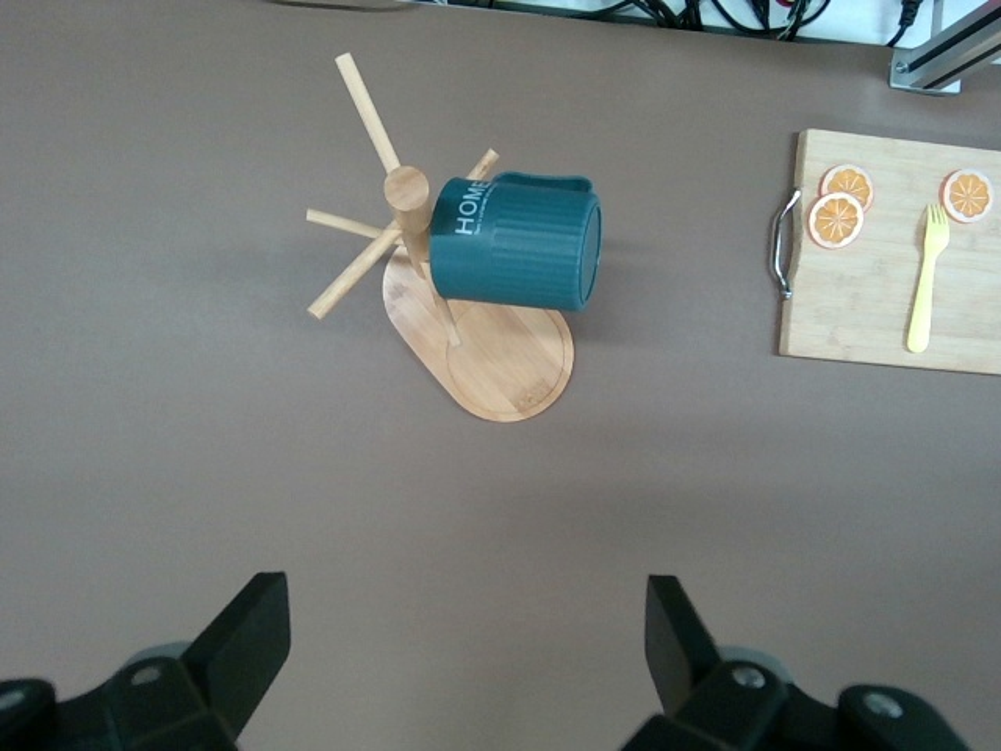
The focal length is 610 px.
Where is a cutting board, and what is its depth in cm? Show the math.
Position in the image: (846, 312)
Edges: (889, 363), (909, 140)
Size in the image = √((909 − 889)² + (363 − 140)²) = 224 px
Physical size ≈ 23.8 cm
Distance = focal length × physical size ÷ size in the image = 610 × 23.8 ÷ 224 = 64.8 cm
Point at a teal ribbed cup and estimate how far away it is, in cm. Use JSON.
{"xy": [516, 238], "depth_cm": 34.8}
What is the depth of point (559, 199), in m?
0.352
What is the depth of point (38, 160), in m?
0.573
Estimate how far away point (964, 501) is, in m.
0.678
